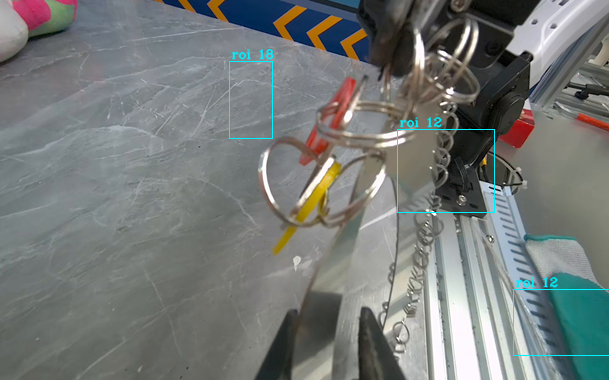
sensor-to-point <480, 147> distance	336 mm.
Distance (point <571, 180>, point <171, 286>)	555 mm.
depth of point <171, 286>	241 mm.
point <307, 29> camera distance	627 mm.
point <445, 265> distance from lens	285 mm.
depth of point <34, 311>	221 mm.
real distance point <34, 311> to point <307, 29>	623 mm.
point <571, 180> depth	401 mm.
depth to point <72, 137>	327 mm.
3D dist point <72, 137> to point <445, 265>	421 mm.
